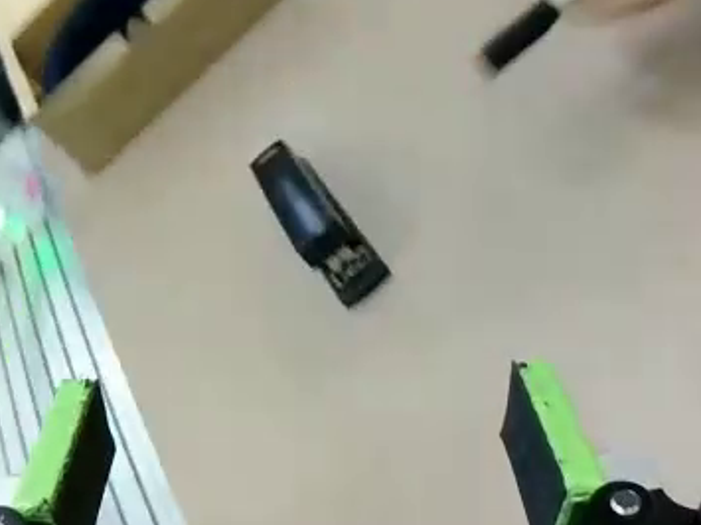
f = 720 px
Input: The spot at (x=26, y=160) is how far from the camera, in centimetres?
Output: approximately 95.3 centimetres
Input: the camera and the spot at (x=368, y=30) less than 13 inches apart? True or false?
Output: false
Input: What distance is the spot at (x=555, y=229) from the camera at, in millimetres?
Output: approximately 368 millimetres
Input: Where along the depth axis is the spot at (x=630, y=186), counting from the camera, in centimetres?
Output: approximately 35.9 centimetres
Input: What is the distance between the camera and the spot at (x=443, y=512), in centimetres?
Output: approximately 32.6 centimetres
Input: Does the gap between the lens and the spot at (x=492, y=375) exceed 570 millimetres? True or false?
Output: false
